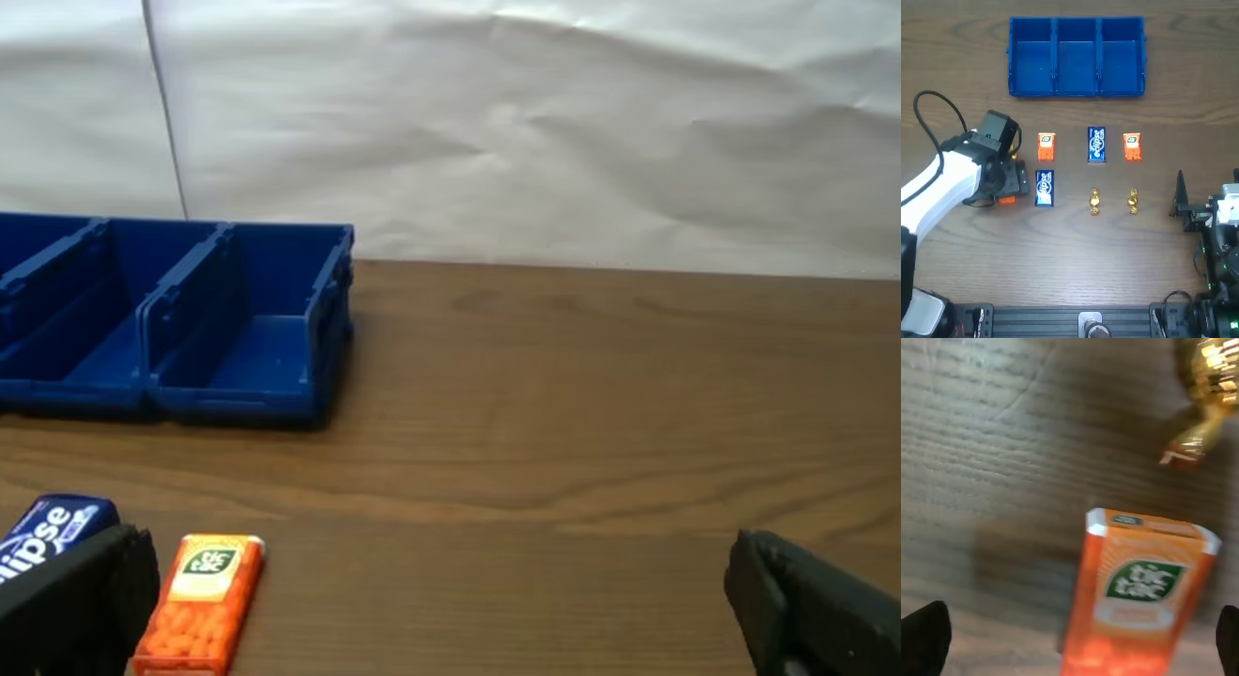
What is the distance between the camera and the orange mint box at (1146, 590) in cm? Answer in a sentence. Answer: The orange mint box at (1146, 590) sits 8.8 cm from the camera.
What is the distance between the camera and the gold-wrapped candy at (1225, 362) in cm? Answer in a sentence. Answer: The gold-wrapped candy at (1225, 362) sits 7.7 cm from the camera.
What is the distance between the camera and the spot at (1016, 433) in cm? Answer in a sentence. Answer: The spot at (1016, 433) sits 9.2 cm from the camera.
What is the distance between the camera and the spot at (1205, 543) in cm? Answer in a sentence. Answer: The spot at (1205, 543) sits 8.3 cm from the camera.
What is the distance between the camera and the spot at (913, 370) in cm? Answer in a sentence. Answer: The spot at (913, 370) sits 8.7 cm from the camera.
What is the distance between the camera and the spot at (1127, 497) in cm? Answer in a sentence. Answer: The spot at (1127, 497) sits 9.8 cm from the camera.
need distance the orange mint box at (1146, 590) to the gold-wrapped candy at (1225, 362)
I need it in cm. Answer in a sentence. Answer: The distance from the orange mint box at (1146, 590) to the gold-wrapped candy at (1225, 362) is 6.3 cm.
